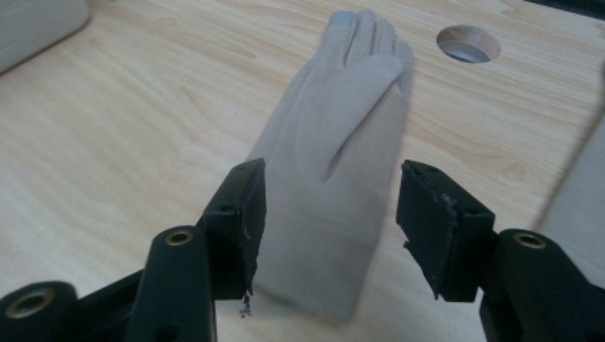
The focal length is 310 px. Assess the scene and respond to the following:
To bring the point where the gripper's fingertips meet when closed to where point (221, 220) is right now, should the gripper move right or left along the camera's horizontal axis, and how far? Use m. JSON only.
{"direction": "left", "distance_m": 0.027}

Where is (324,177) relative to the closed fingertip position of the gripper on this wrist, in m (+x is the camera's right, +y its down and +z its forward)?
(0.004, -0.003, 0.065)

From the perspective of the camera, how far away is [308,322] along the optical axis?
14.7 cm

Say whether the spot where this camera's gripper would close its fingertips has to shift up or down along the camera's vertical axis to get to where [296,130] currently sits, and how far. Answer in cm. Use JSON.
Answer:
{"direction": "up", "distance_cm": 3.2}

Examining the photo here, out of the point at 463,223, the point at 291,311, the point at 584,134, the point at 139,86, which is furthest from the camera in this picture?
the point at 139,86

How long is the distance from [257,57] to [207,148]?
94 mm

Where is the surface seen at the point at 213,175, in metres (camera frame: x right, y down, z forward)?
(-0.055, 0.003, 0.193)

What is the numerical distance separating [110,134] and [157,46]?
3.82 inches

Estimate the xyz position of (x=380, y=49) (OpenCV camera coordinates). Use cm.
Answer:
(5.7, -8.9, 22.5)

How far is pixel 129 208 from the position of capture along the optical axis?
18.4 centimetres

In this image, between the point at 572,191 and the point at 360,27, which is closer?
the point at 572,191

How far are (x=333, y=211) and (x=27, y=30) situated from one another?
28.6 cm

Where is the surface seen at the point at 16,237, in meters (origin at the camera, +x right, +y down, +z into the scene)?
(-0.164, 0.038, 0.177)

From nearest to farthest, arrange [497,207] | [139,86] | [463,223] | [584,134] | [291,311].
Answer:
[463,223] → [291,311] → [497,207] → [584,134] → [139,86]

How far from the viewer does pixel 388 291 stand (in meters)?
0.153

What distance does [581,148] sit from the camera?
0.192m

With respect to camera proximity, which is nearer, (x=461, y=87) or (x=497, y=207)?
(x=497, y=207)

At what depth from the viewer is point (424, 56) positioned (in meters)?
0.244

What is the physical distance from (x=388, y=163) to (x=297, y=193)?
58 millimetres

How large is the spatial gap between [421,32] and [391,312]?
22.5 centimetres

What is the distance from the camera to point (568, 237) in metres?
0.153

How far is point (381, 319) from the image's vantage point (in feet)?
0.479

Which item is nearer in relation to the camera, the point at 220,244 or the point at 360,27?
the point at 220,244

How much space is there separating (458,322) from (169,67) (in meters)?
0.260

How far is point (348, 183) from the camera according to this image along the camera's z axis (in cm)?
17.7

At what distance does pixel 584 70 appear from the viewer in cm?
22.8

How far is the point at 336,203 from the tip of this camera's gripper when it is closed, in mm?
61
